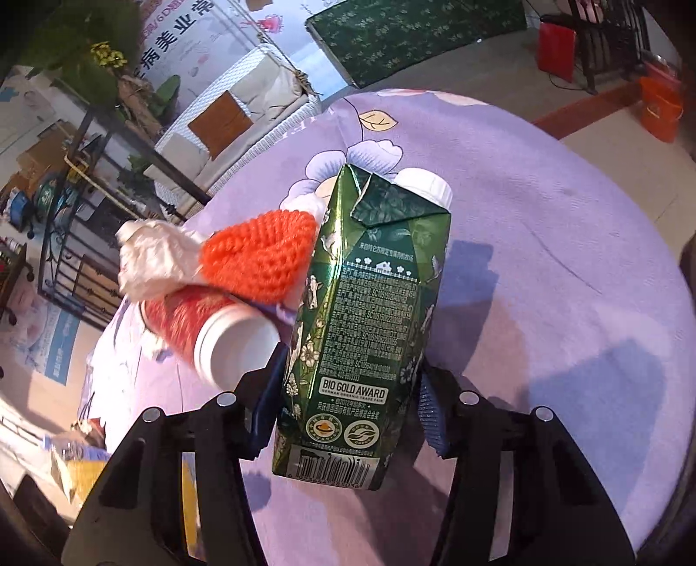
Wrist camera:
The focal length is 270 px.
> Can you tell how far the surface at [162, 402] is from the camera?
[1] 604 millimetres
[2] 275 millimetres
[2] 275 millimetres
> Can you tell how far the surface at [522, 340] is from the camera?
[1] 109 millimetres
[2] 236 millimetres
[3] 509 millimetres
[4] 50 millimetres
[1] 109 millimetres
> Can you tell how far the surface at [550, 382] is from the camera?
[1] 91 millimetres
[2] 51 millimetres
[1] 91 millimetres
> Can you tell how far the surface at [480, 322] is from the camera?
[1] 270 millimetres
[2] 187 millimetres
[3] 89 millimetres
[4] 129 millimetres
[4] 129 millimetres
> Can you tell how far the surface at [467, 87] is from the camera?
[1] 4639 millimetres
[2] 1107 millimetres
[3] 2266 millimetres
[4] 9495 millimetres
[2] 1107 millimetres
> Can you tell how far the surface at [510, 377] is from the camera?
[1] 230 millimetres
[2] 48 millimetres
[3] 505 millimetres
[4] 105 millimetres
[4] 105 millimetres
